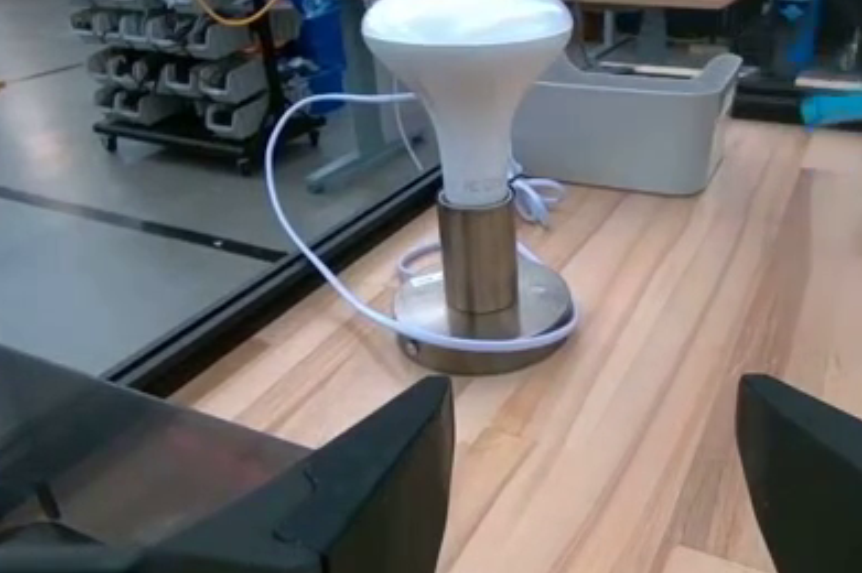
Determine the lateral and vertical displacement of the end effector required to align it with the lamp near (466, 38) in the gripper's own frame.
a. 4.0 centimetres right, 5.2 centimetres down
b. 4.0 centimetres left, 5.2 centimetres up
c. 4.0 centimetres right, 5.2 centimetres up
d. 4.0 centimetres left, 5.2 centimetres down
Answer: b.
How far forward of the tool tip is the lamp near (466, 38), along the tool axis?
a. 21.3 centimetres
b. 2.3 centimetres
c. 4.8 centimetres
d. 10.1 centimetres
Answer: a.
